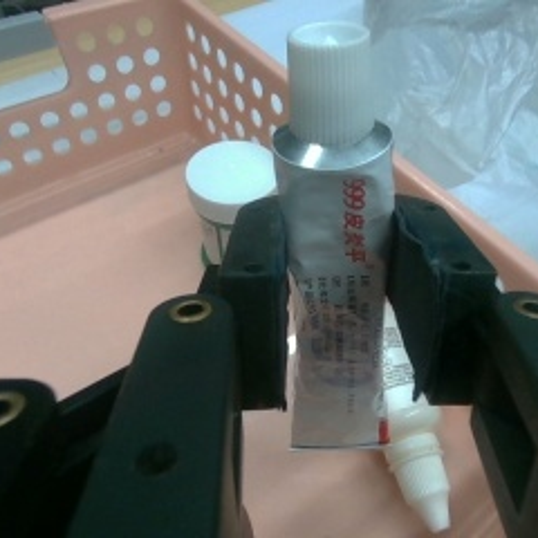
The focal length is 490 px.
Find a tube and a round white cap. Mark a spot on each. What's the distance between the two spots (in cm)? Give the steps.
Tube: at (332, 142), depth ≈ 9.4 cm
Round white cap: at (330, 45), depth ≈ 8.5 cm
Gap across the image ≈ 1.5 cm
Depth gap = 9.4 − 8.5 = 0.9 cm
Total distance = √(gap across the image² + depth gap²) = √(1.5² + 0.9²) = 1.7 cm
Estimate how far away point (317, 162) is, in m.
0.093
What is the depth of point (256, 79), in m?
0.217
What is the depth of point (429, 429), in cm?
17.2
